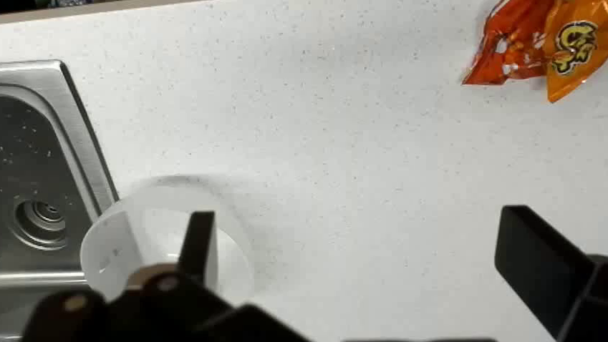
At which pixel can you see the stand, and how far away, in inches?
no stand visible
